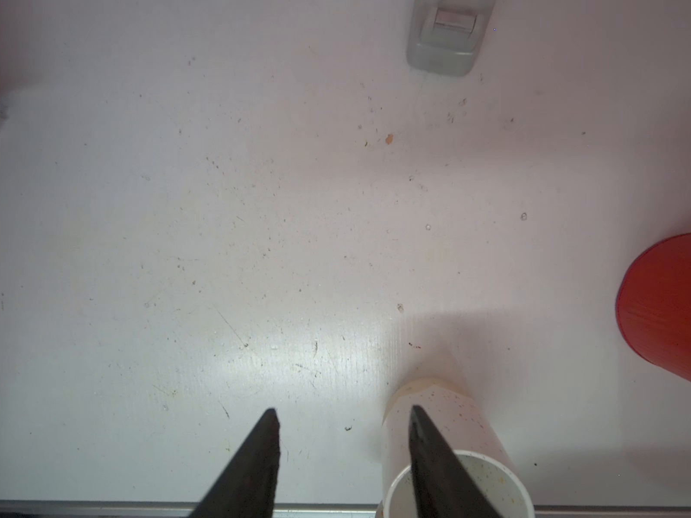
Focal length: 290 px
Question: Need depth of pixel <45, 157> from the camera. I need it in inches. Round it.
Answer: It's roughly 11 in from the lens.

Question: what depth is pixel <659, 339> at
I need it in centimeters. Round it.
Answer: Approximately 21 cm.

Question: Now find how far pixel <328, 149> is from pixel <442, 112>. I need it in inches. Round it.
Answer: About 4 in apart.

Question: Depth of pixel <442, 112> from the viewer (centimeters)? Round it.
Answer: 24 cm or so.

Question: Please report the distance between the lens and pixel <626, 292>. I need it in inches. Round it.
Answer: The depth is 9 in.

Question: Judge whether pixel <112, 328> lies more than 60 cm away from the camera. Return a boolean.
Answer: False

